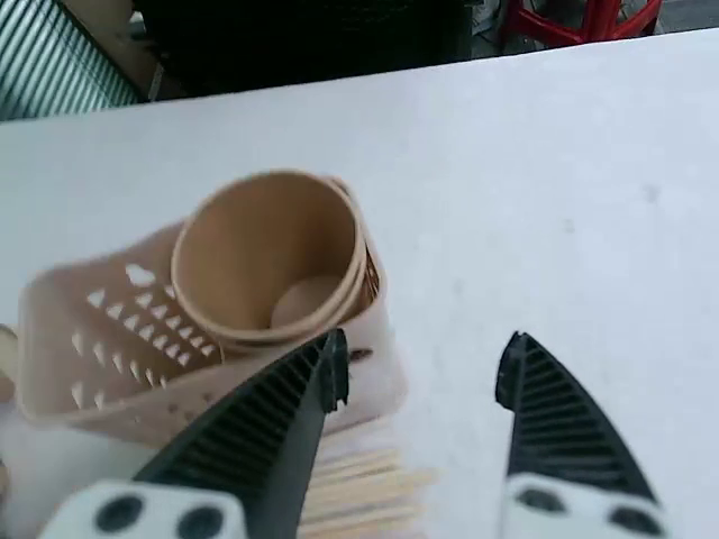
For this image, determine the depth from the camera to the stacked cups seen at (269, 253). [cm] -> roughly 26.2 centimeters
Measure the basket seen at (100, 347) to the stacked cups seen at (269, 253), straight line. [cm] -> roughly 9.4 centimeters
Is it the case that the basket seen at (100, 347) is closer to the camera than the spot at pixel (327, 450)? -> yep
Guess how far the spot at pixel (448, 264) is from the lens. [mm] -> roughly 363 millimeters
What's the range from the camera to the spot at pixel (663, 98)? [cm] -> roughly 40.3 centimeters
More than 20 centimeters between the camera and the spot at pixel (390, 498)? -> yep
